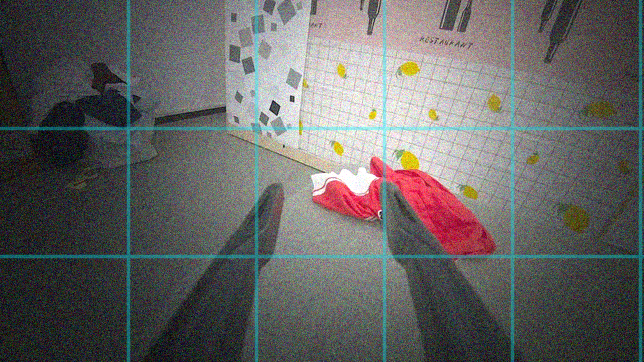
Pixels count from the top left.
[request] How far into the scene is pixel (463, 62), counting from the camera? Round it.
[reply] 0.83 metres
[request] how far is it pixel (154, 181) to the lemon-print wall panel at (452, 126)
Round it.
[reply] 1.27 metres
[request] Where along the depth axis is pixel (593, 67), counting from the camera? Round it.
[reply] 0.67 metres
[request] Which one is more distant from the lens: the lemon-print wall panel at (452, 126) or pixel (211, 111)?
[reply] pixel (211, 111)
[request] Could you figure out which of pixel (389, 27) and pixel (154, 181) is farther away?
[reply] pixel (154, 181)
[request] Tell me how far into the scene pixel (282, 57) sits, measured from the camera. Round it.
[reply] 1.18 metres
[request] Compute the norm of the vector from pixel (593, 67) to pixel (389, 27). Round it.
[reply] 0.64 metres
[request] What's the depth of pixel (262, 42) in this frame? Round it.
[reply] 1.21 metres
